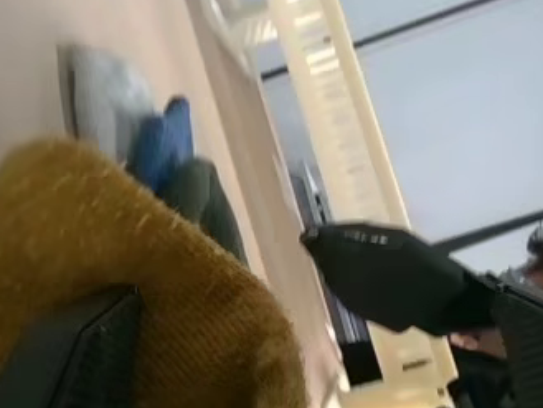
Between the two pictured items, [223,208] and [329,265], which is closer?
[329,265]

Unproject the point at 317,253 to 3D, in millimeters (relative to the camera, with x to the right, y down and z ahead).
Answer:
(13, 14, 173)

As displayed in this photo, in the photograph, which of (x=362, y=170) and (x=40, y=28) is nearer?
(x=40, y=28)

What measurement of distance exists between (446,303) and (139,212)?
10.6 centimetres

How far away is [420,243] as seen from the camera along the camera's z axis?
0.575ft

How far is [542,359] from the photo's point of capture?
86 mm

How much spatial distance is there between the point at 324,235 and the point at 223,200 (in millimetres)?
71

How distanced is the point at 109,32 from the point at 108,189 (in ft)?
0.659

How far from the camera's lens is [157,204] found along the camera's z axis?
0.103 meters

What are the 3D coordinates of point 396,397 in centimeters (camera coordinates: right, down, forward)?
(10.8, 16.6, 53.9)

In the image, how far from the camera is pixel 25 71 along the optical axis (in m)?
0.191

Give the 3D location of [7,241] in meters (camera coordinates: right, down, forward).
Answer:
(-0.039, 0.006, 0.095)

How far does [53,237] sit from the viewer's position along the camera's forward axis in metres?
0.097

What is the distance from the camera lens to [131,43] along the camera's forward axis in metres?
0.313

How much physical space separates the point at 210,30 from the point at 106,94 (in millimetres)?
380

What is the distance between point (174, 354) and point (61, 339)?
0.027 metres

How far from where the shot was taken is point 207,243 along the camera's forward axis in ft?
0.333

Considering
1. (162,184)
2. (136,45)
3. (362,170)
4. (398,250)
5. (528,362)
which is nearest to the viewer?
(528,362)

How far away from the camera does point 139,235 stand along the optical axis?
10.0 centimetres

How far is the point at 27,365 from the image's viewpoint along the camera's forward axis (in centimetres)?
7.1

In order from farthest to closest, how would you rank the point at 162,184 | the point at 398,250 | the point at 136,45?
the point at 136,45, the point at 162,184, the point at 398,250

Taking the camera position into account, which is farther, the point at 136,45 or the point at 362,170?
the point at 362,170

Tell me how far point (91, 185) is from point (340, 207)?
395mm
